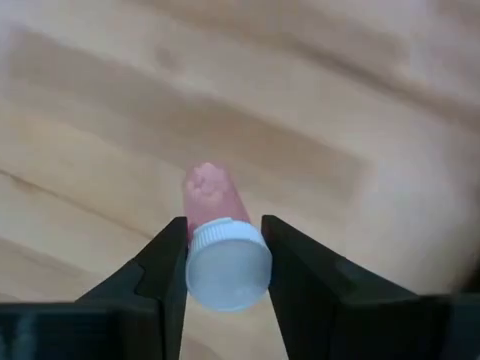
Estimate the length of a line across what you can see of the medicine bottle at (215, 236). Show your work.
Physical size ~ 2.1 cm
Edge pixels: (188, 237), (262, 236)
Size in the image = sqrt((262 - 188)**2 + (237 - 236)**2) = 74 px
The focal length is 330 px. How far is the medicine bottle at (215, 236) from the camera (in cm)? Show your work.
Depth = focal length * physical size / size in the image = 330 * 2.1 / 74 = 9.4 cm
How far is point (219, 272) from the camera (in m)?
0.089
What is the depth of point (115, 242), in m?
0.221
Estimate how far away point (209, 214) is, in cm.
11.3
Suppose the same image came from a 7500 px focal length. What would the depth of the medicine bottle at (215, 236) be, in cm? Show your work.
Depth = focal length * physical size / size in the image = 7500 * 2.1 / 74 = 212.8 cm
